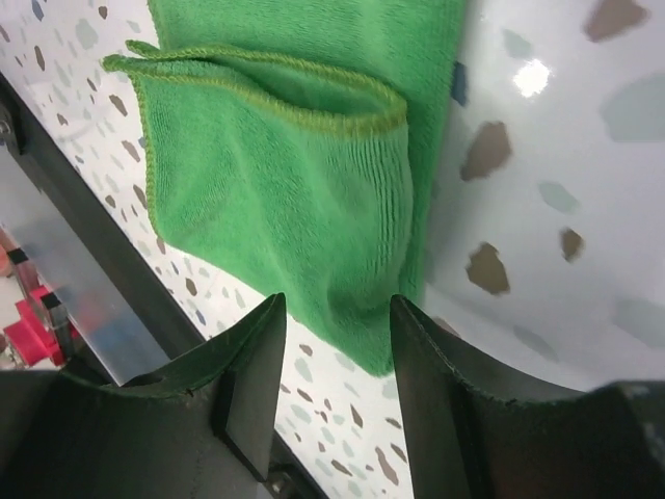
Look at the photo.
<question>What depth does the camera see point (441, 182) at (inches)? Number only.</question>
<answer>5.2</answer>
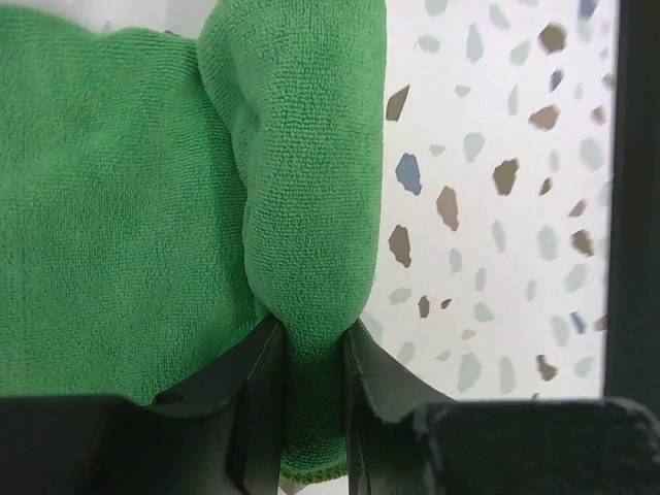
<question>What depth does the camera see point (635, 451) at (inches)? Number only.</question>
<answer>1.2</answer>
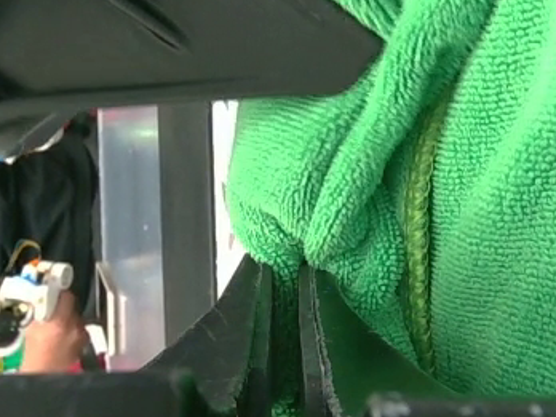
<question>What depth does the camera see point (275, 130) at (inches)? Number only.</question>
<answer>5.0</answer>
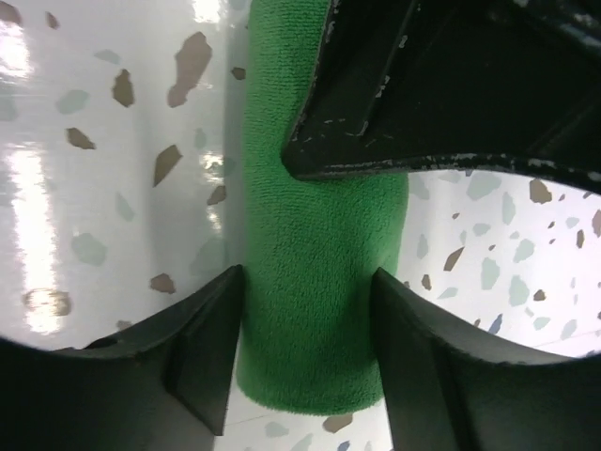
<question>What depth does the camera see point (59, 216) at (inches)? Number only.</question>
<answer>5.4</answer>
